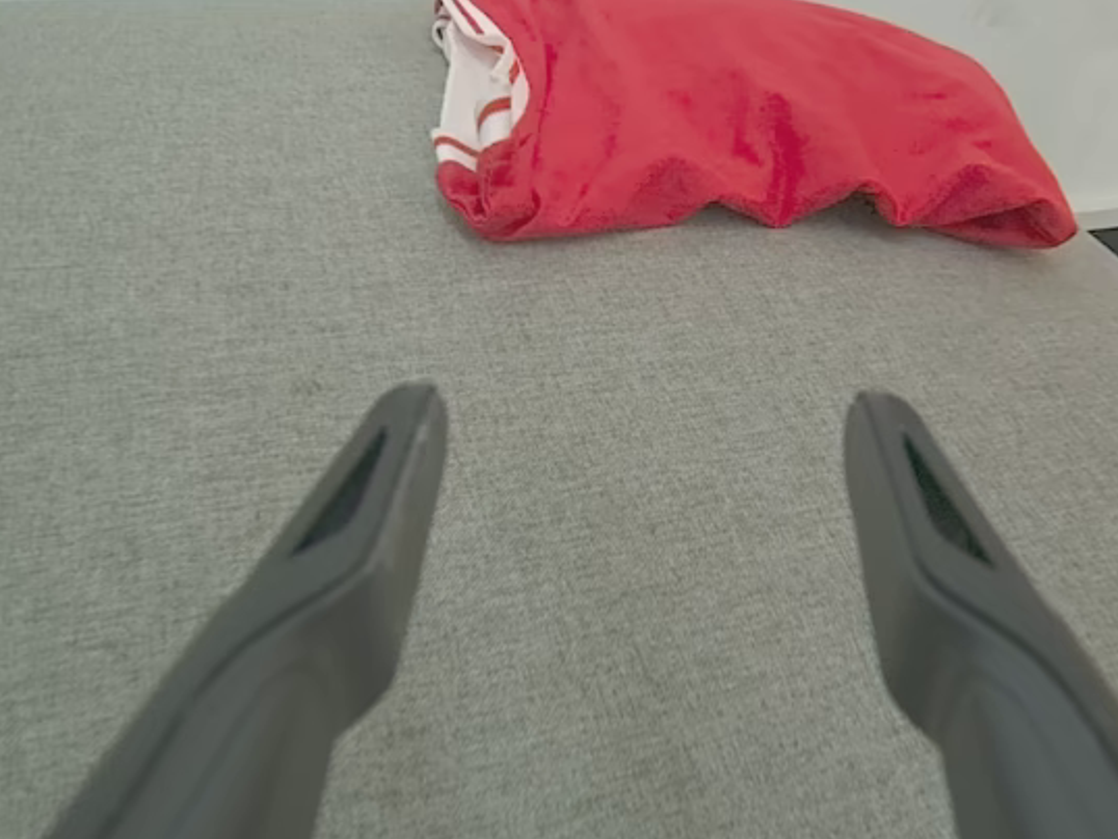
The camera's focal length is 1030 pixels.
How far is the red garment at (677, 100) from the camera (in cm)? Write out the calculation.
True size: about 19.7 cm
Edge pixels: (446, 98), (1009, 105)
Apparent size = sqrt((1009 - 446)^2 + (105 - 98)^2) = 563 px
Distance = focal length * true size / apparent size = 1030 * 19.7 / 563 = 36.0 cm
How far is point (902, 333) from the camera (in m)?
0.293
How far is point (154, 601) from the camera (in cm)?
19.1
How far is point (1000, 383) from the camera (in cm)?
28.4
